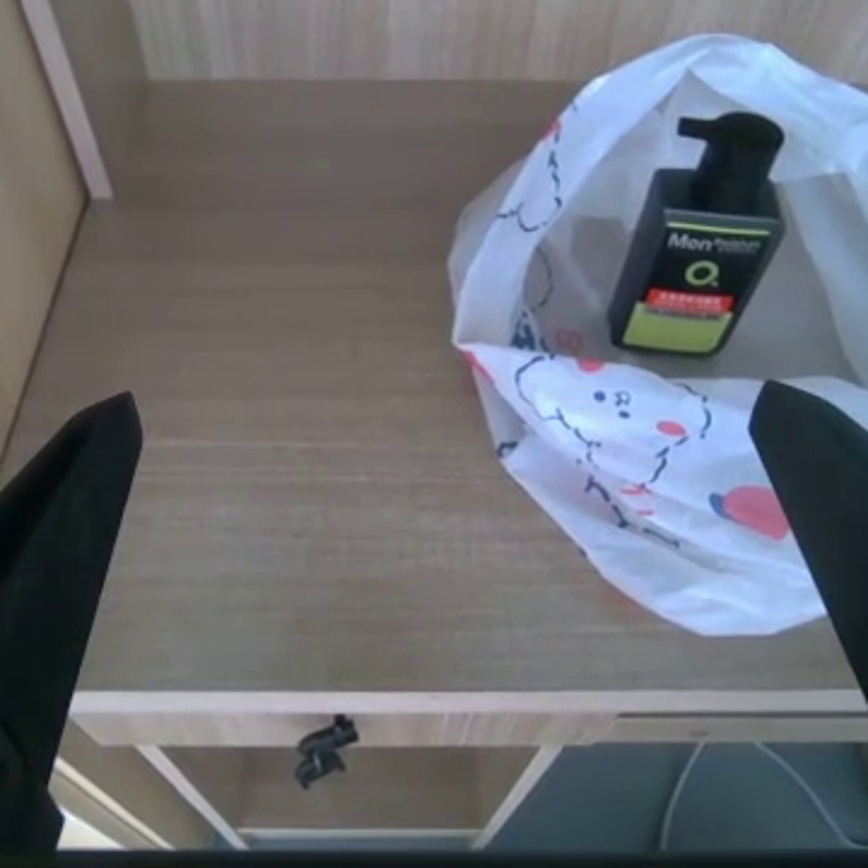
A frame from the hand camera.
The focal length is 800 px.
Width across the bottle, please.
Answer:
approximately 6.5 centimetres
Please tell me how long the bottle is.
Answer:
approximately 12.9 centimetres
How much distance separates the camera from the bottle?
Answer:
approximately 37.5 centimetres
